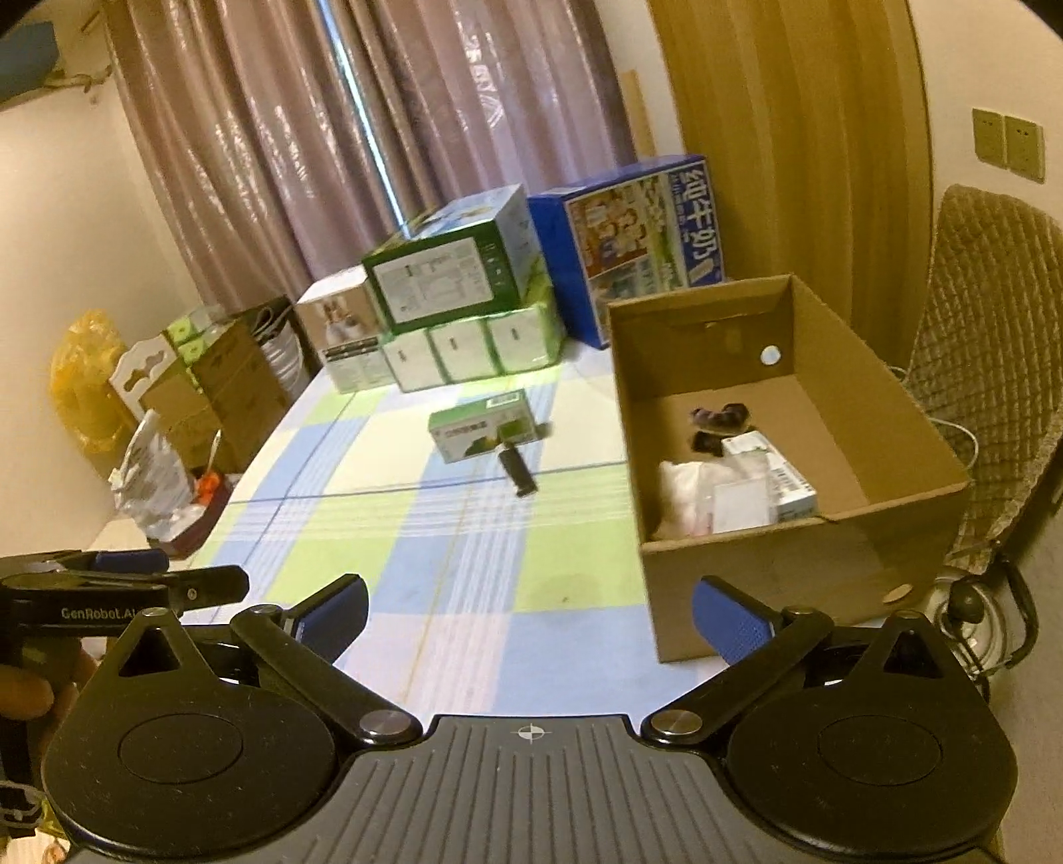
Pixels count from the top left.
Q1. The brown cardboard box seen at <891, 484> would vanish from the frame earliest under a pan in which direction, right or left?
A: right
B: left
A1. B

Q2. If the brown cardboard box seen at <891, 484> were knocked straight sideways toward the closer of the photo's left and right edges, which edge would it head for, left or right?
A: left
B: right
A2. B

